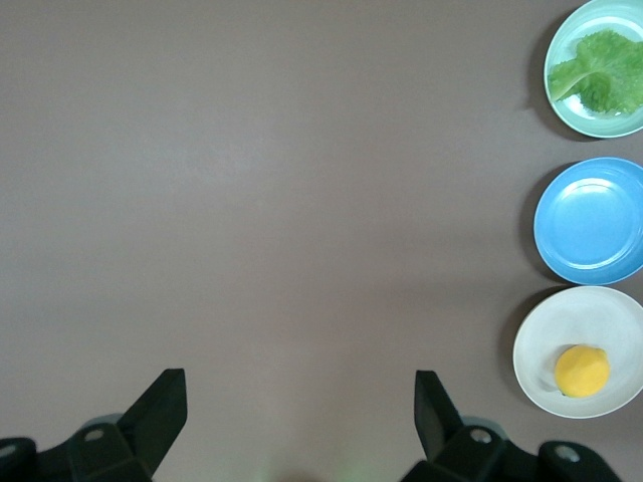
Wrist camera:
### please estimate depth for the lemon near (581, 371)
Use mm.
600 mm

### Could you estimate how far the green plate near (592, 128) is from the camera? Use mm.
584 mm

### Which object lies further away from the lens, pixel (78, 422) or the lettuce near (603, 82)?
pixel (78, 422)

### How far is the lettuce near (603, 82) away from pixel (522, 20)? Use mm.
149 mm

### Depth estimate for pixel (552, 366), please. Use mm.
648 mm

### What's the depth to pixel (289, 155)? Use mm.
618 mm

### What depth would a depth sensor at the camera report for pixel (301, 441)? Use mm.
692 mm

